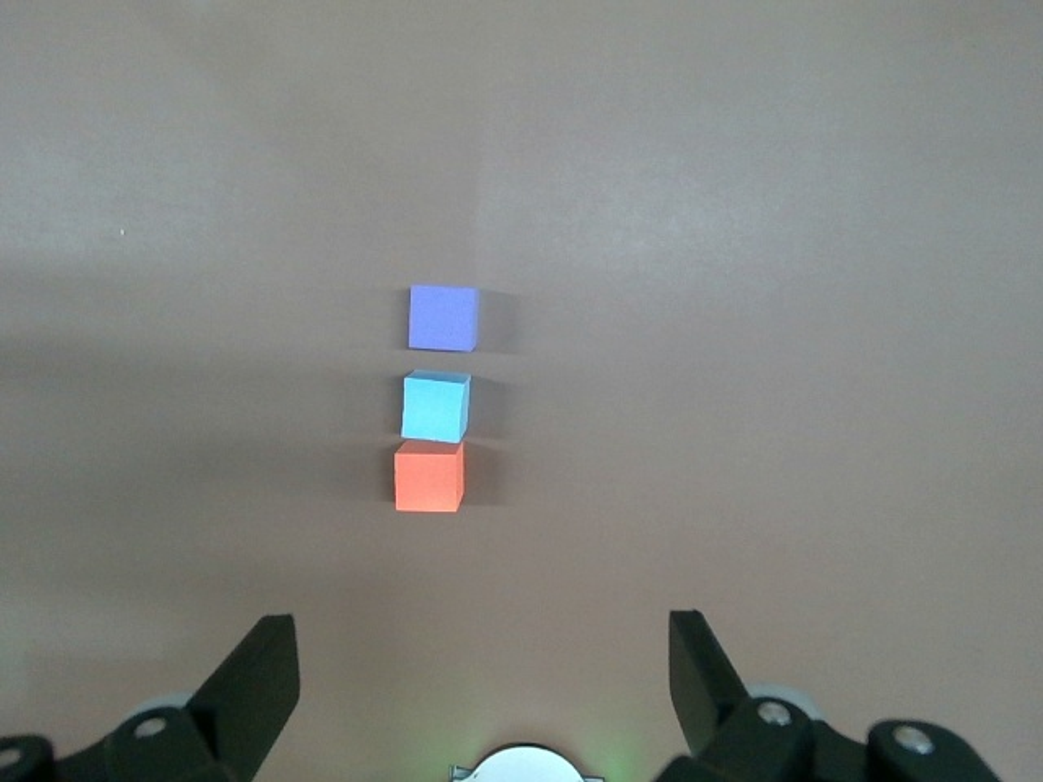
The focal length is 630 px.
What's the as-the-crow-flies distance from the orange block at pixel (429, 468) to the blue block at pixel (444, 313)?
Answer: ~15.5cm
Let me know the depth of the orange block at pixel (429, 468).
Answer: ~63.3cm
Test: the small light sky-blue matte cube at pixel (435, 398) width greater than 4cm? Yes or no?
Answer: Yes
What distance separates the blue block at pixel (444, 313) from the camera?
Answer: ~60.1cm
